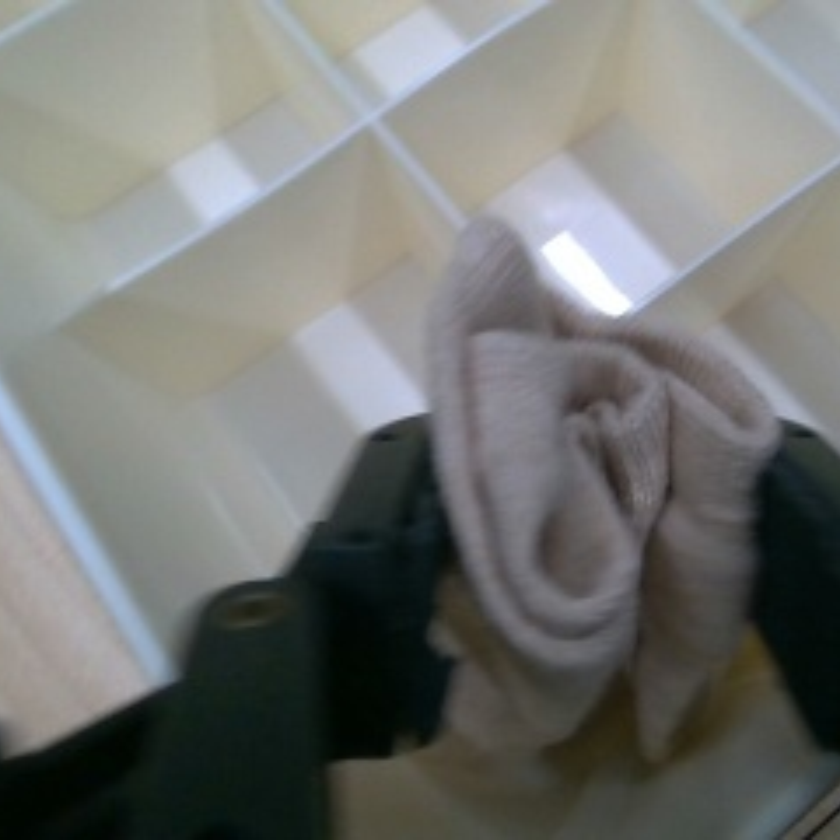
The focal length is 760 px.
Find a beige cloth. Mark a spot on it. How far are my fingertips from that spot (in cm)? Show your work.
Where the fingertips would meet: at (580, 464), depth: about 11.2 cm
Beige cloth: at (607, 432), depth: about 9.2 cm
Ahead = object depth - fingertip depth = 9.2 - 11.2 = -2.0 cm
Right of the fingertips: about 0.2 cm
Down from the fingertips: about -0.5 cm
Straight-line distance = sqrt(ahead^2 + right^2 + down^2) = sqrt((-2.0)^2 + 0.2^2 + (-0.5)^2) = 2.1 cm
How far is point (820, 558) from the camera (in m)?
0.07
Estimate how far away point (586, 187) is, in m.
0.18
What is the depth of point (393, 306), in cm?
17.6
